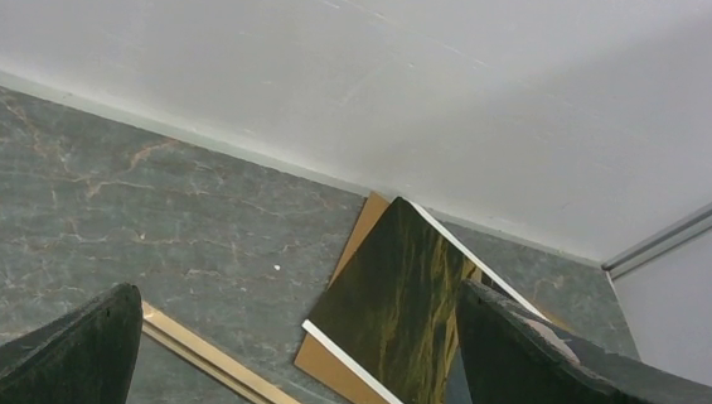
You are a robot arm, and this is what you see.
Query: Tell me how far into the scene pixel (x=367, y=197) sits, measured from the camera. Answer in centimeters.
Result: 78.3 centimeters
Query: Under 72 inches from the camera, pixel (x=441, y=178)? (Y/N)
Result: Y
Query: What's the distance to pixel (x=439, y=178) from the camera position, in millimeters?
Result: 812 millimeters
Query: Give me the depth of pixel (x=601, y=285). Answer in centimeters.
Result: 96.7 centimeters
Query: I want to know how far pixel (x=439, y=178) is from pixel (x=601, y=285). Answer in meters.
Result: 0.380 meters
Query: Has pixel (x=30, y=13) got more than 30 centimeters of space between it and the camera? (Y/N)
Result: Y
